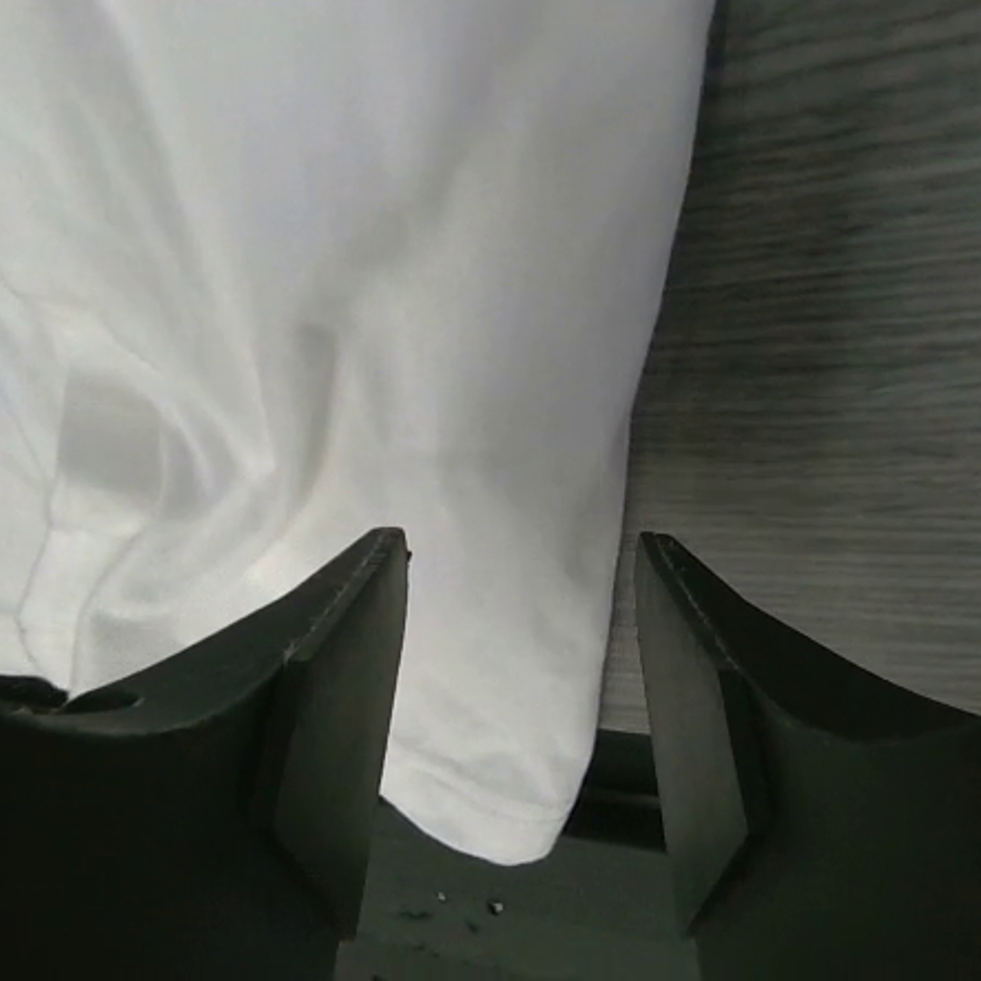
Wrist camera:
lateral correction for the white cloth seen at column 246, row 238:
left
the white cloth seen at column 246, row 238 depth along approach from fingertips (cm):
5
